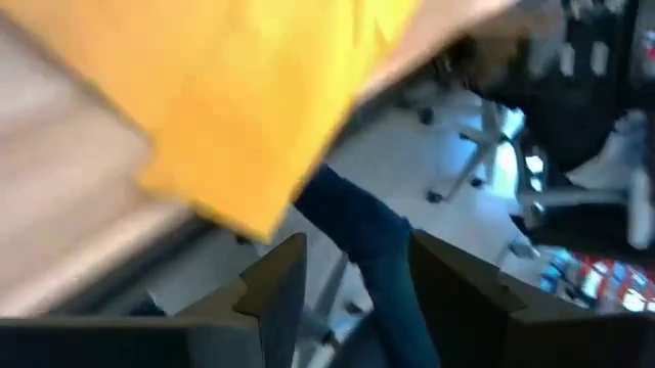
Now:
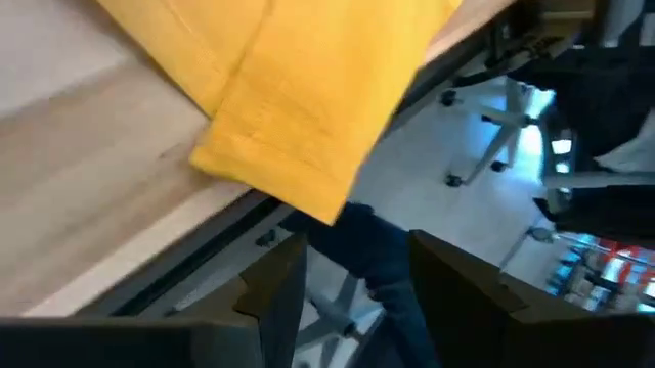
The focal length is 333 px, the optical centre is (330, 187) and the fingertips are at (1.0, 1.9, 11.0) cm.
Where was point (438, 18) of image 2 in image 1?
[373, 51]
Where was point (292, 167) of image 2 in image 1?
[235, 186]
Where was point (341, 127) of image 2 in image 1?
[280, 152]
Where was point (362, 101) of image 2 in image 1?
[302, 128]
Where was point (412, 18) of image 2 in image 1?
[348, 55]
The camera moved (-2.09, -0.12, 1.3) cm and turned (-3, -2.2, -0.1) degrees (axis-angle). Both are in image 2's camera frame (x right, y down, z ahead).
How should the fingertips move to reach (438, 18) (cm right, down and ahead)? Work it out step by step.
Match in image 1: (373, 51)
Lens distortion: small
Corrected for the turn = (373, 51) rotated by (3, 2.2, 0.1) degrees = (387, 29)
Disparity in x = 387 − 438 = -51 px
Pixels from centre = 387 − 330 = 57 px
Depth = (focal length × move right − pixels from centre × move ahead) / disparity = (333 × (-2.09) − 57 × 1.3) / (-51) = (-695.97 − 74.1) / (-51) = -770.07 / (-51) = 15.1 cm
Right of the camera = (x − centre x) × depth / focal length = (438 − 330) × 15.1 / 333 = 4.9 cm
Down from the camera = (y − centre y) × depth / focal length = (18 − 187) × 15.1 / 333 = -7.7 cm
Offset = (right, down, depth) − fingertips = (4.9, -7.7, 15.1) − (1.0, 1.9, 11.0) = (3.9, -9.6, 4.1) cm
Is that point where the fingertips would close? no
